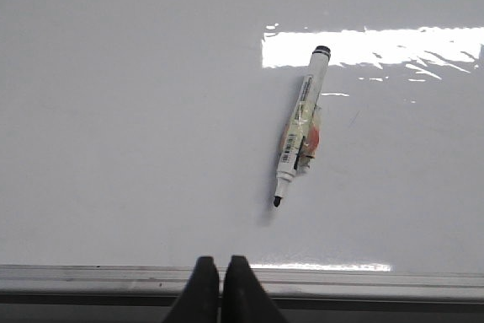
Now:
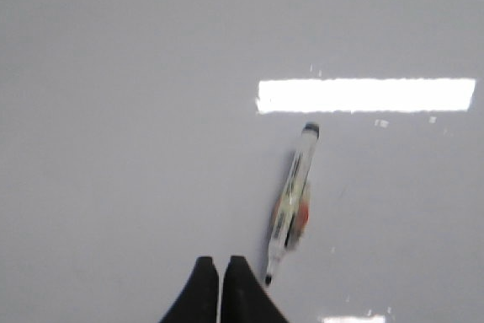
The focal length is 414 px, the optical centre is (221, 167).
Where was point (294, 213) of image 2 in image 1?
[303, 137]
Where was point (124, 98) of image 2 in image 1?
[123, 24]
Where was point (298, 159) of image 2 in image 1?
[307, 83]
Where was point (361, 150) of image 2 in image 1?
[374, 70]
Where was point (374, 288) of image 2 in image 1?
[388, 207]
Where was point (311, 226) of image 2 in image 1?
[322, 149]
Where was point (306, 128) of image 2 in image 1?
[316, 47]
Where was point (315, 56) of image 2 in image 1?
out of view
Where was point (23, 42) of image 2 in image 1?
out of view
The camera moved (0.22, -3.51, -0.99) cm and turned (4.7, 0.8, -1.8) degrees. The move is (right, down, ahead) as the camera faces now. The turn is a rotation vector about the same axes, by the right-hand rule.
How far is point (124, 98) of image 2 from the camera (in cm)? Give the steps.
In image 1: (123, 24)
Lens distortion: small
With the camera's turn undone = (123, 24) rotated by (-4.7, -0.8, 1.8) degrees = (123, 58)
Disparity in y = 58 - 98 = -40 px
Pixels from centre = 58 - 167 = -109 px
Depth = (focal length * move down - pixels from centre * move ahead) / disparity = (414 * (-3.51) - (-109) * (-0.99)) / (-40) = (-1453.14 - 107.91) / (-40) = -1561.05 / (-40) = 39.0 cm
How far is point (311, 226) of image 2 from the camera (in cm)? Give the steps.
In image 1: (322, 149)
Lens distortion: small
With the camera's turn undone = (322, 149) rotated by (-4.7, -0.8, 1.8) degrees = (316, 186)
Disparity in y = 186 - 226 = -40 px
Pixels from centre = 186 - 167 = 19 px
Depth = (focal length * move down - pixels from centre * move ahead) / disparity = (414 * (-3.51) - 19 * (-0.99)) / (-40) = (-1453.14 - (-18.81)) / (-40) = -1434.33 / (-40) = 35.9 cm
